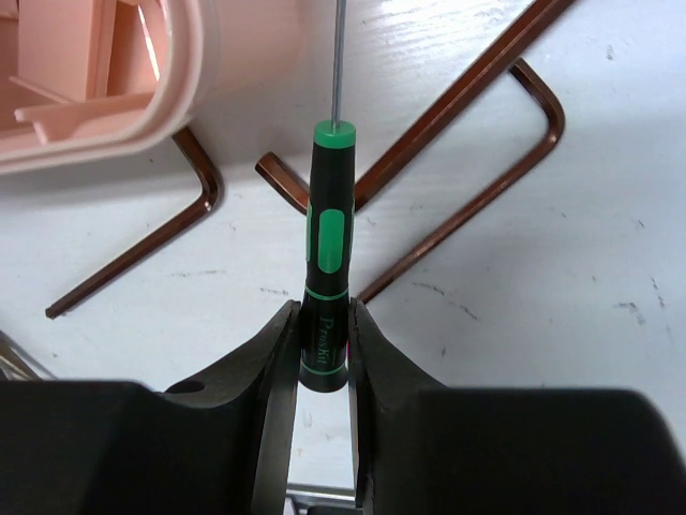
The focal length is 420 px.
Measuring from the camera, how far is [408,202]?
18.5 centimetres

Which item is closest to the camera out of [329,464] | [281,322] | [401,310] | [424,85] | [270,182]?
[281,322]

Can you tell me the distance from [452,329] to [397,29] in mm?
134

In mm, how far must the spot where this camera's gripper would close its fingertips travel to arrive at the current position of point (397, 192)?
66

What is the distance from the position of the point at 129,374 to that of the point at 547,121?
0.278 meters

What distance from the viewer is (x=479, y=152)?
0.170 meters

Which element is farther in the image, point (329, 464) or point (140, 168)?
point (329, 464)

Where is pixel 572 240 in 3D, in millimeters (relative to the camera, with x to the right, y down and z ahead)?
(96, -10, 175)

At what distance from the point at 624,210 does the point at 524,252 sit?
4.0 centimetres

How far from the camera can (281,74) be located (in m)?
0.175

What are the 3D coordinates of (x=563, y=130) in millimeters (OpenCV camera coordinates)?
(84, -51, 159)

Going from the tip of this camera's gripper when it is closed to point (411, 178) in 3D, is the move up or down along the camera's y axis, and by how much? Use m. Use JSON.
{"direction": "up", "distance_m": 0.053}

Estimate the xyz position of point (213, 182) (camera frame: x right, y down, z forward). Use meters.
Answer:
(-0.062, -0.038, 0.199)

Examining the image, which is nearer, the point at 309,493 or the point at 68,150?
the point at 68,150

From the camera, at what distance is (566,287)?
0.602 ft

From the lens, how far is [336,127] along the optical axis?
9.8 cm

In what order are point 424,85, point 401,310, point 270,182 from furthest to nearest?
point 401,310
point 270,182
point 424,85

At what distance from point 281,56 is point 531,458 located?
0.176 meters

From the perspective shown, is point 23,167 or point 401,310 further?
point 401,310

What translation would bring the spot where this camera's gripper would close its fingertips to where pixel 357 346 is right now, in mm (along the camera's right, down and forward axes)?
(10, 3, -48)

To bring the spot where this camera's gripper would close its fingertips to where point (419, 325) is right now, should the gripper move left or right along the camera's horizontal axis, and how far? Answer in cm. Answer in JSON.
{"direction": "right", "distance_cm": 4.4}

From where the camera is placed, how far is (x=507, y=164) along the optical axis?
16.9cm

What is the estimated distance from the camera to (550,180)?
16.7cm

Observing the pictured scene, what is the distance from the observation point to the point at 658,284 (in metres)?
0.174

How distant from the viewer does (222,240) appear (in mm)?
215

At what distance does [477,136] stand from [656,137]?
0.209 ft

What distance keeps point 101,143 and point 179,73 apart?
2.2cm
